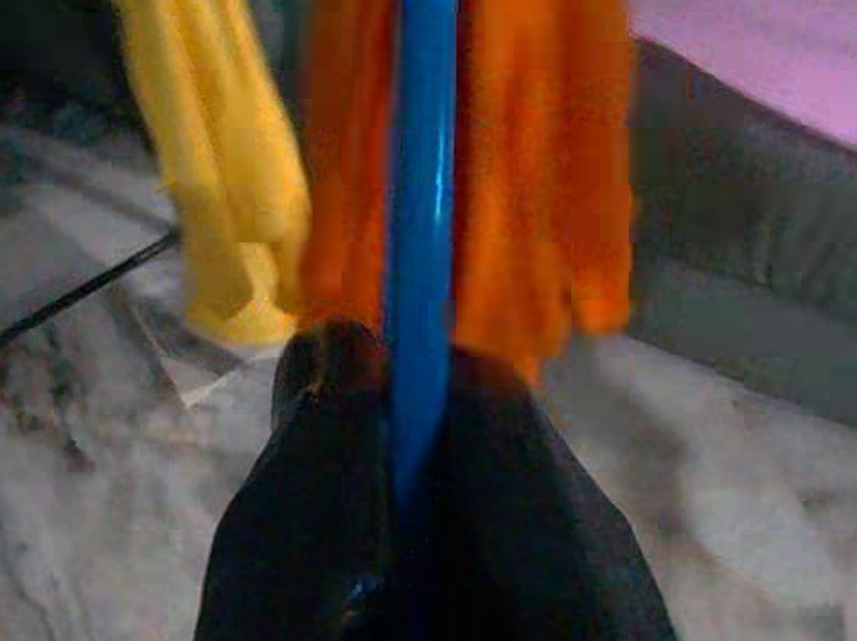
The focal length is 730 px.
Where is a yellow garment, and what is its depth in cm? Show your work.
Position in the image: (207, 96)
Endpoints: (150, 127), (281, 105)
Size in pixels = √((281 - 150)² + (127 - 105)²) = 133 px
Actual size ≈ 11.5 cm
Depth = focal length × actual size / size in pixels = 730 × 11.5 / 133 = 63.1 cm
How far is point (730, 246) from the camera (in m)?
0.759
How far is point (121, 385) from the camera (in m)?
0.965
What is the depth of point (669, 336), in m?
0.915
